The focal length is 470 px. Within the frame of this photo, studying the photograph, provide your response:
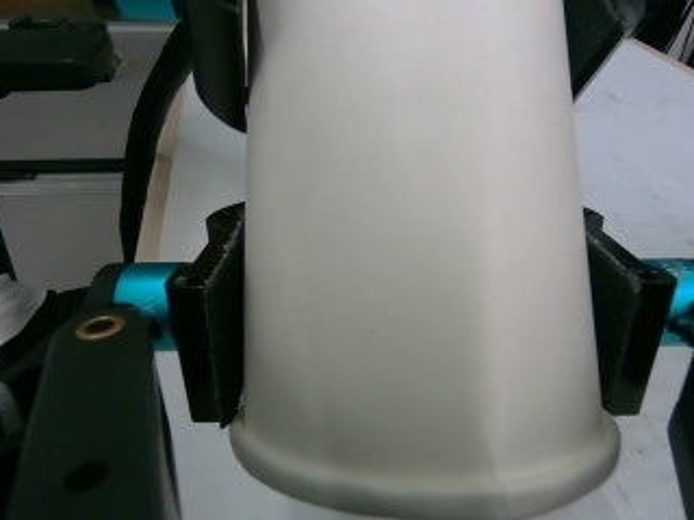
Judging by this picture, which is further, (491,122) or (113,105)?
(113,105)

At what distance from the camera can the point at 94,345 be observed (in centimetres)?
6.9

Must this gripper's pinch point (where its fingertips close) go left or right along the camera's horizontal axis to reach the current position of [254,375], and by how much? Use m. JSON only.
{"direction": "left", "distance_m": 0.028}

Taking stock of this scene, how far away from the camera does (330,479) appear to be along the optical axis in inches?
2.74

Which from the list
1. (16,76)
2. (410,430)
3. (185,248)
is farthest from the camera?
(16,76)

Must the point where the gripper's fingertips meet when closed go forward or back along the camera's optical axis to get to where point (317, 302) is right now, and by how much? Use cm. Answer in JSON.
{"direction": "back", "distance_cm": 3.8}

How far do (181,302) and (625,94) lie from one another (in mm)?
482

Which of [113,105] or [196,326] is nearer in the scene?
[196,326]

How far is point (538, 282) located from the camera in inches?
2.88

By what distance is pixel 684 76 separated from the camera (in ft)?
1.557

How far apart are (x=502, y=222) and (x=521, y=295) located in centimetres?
1.2

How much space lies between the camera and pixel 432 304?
0.070 metres

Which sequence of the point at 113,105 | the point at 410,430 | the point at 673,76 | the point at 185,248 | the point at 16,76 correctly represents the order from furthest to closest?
the point at 113,105
the point at 673,76
the point at 16,76
the point at 185,248
the point at 410,430

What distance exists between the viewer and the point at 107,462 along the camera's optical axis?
52 mm

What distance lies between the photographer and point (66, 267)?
1074mm

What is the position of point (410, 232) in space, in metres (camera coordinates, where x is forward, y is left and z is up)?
(0.070, -0.010, 0.004)

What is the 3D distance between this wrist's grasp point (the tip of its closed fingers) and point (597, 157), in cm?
29.4

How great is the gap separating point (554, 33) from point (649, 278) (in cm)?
4.4

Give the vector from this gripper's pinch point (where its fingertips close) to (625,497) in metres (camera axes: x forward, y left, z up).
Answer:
(0.046, -0.083, -0.075)

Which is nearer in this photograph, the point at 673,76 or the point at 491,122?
the point at 491,122

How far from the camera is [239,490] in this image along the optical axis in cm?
15.7

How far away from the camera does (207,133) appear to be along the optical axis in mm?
336

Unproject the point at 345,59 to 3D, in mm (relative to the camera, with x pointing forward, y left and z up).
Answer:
(72, 0, 31)

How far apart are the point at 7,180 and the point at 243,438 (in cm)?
153.8

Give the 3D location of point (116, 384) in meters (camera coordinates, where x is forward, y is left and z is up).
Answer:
(0.062, 0.030, -0.016)

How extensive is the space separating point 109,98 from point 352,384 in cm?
194.5

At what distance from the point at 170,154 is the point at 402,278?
0.282 metres
